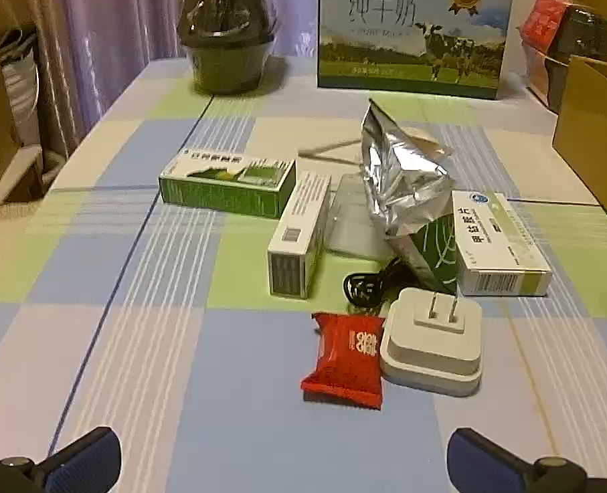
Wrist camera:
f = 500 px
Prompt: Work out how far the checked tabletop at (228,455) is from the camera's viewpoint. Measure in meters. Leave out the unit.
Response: 0.245

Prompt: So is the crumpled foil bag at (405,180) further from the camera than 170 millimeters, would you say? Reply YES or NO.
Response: YES

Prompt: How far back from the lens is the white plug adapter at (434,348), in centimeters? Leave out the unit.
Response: 27.5

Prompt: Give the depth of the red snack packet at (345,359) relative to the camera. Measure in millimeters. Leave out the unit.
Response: 280

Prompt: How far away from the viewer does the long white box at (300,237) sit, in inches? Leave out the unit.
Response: 13.5

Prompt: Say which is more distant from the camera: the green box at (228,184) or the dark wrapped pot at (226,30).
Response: dark wrapped pot

